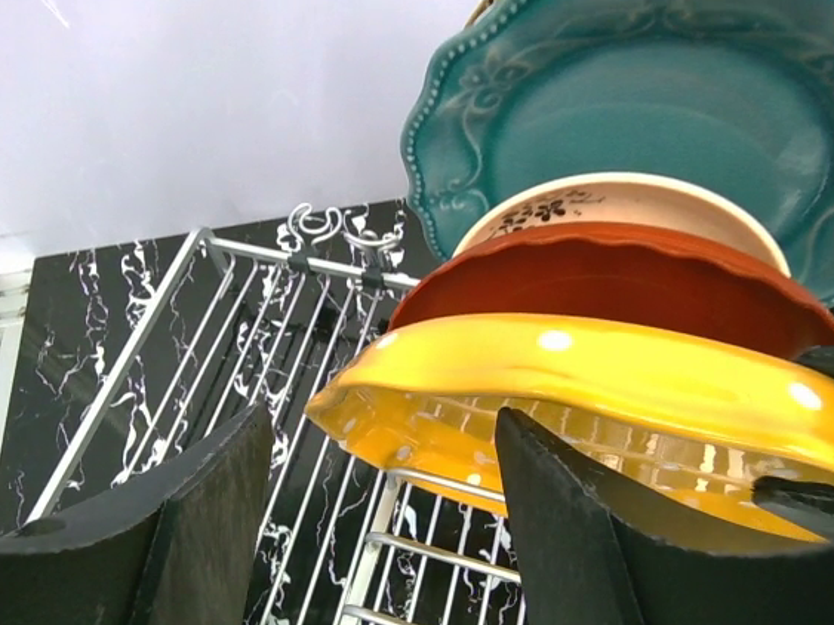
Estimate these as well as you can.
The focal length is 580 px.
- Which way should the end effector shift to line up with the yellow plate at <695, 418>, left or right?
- right
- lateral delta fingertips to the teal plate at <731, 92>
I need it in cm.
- right by 12.1 centimetres
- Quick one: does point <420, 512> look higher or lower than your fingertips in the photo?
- lower
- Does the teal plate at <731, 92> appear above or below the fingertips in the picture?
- above
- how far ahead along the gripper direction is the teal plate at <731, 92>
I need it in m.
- 0.121 metres
